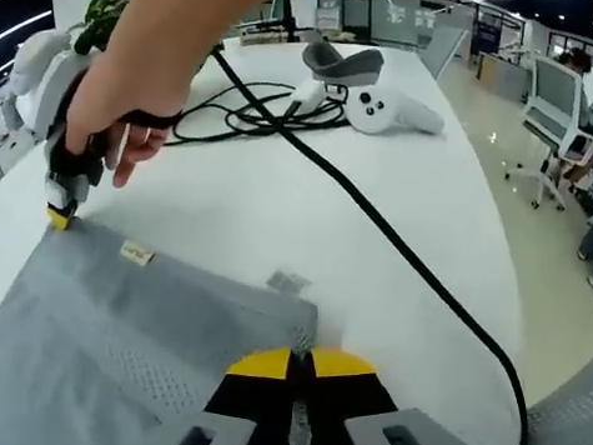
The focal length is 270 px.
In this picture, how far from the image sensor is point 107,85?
10.3cm

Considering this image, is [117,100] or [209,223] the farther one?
[209,223]

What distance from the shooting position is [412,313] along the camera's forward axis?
0.146m

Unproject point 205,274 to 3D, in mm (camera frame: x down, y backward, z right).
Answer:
(36, -176, -64)

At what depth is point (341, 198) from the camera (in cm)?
22.8

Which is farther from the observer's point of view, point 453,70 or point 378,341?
point 453,70

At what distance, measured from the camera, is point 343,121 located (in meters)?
0.333

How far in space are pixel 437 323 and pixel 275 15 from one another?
1.819 metres

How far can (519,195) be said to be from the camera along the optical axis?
150.6cm

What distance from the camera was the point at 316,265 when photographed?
178 millimetres

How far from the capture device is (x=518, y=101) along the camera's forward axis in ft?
11.430

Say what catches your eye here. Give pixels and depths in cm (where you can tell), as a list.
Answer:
- black cable (398,245)
- white controller (388,111): 29.6 cm
- small label (137,254): 19.3 cm
- white table (332,236): 19.5 cm
- grey towel (107,349): 12.9 cm
- grey headset (338,59)

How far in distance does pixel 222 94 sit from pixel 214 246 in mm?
413

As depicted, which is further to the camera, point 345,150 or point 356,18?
point 356,18

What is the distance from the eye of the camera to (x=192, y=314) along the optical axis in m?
0.154

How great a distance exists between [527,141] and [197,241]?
143.20 inches

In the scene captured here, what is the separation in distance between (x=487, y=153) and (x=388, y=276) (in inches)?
99.95

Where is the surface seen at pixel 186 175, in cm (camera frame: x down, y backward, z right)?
(-5.2, -27.2, -12.1)
